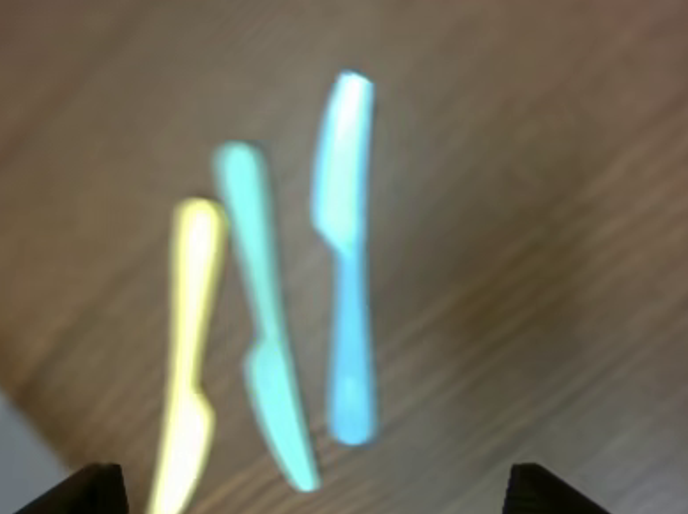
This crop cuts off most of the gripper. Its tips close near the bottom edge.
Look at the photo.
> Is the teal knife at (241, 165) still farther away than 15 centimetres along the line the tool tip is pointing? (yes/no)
yes
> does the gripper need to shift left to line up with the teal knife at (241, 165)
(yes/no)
yes
